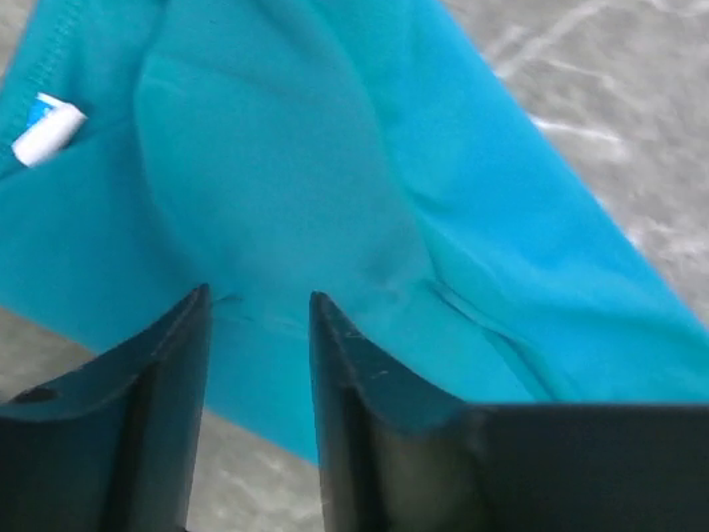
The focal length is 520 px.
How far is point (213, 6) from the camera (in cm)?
18.3
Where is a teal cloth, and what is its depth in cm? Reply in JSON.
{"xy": [299, 132], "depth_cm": 20.8}
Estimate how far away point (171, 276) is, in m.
0.215
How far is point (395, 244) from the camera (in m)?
0.241
